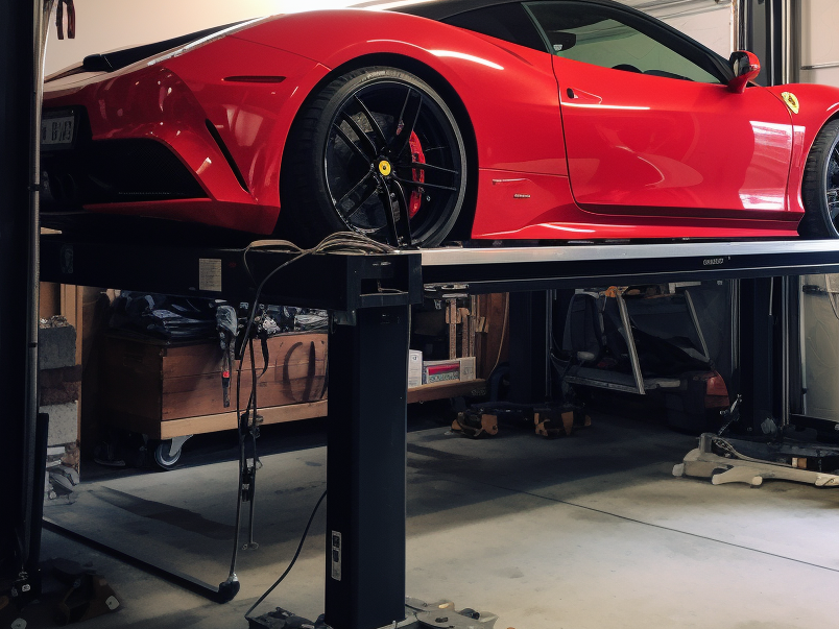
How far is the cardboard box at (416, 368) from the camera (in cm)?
678.1
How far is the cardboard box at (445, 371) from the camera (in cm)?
706.6
